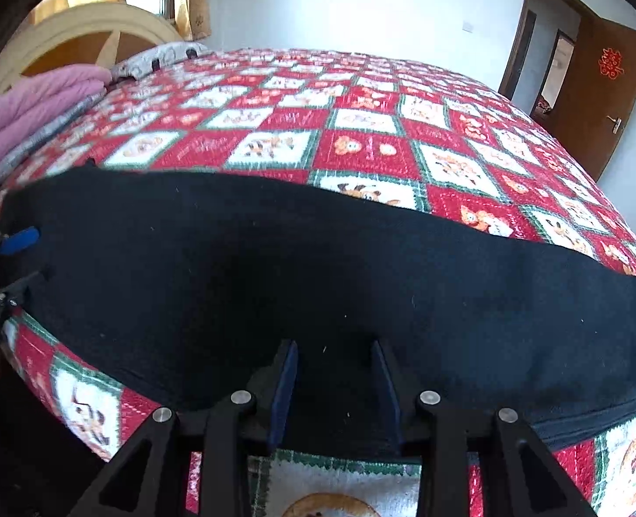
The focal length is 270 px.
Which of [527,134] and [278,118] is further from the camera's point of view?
[527,134]

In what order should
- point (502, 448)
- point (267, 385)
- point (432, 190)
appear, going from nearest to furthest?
point (502, 448)
point (267, 385)
point (432, 190)

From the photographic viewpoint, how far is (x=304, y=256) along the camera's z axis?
141 millimetres

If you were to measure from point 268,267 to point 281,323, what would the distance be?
0.031m

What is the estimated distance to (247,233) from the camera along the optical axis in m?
0.150

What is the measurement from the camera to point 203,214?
157mm

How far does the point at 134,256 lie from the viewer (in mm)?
144

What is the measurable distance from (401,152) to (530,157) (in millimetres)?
318

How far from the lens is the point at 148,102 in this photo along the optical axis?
1.365ft

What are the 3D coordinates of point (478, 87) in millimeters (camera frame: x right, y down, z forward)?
(586, -660, 722)

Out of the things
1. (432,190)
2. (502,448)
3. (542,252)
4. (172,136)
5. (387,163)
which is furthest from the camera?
(172,136)

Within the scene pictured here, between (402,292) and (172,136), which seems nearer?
(402,292)

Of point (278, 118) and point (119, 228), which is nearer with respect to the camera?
point (119, 228)

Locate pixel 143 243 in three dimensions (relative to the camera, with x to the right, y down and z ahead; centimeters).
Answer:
(-11.4, -1.1, 14.8)

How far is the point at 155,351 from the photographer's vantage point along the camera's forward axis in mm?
116

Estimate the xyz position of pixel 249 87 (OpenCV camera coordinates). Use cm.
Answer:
(-13.7, -33.7, 43.9)

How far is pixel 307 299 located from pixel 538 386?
14.0 cm

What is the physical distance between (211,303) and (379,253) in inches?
3.64

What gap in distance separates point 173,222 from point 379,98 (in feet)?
1.303

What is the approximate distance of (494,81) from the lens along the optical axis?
1580 millimetres

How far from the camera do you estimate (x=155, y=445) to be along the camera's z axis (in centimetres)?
4.8

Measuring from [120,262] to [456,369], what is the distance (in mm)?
207

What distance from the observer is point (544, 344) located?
0.111 m
